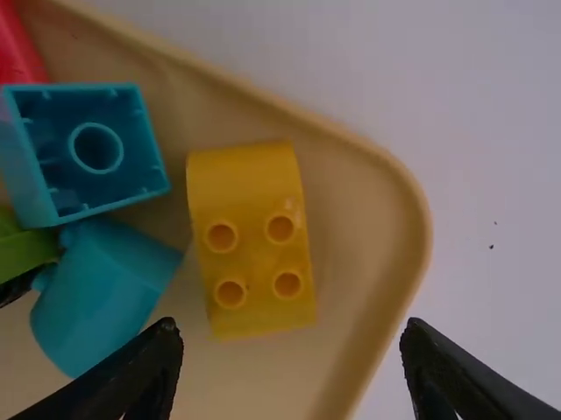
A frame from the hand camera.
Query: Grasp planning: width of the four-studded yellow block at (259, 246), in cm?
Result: 3.1 centimetres
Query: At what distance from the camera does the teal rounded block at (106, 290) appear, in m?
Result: 0.090 metres
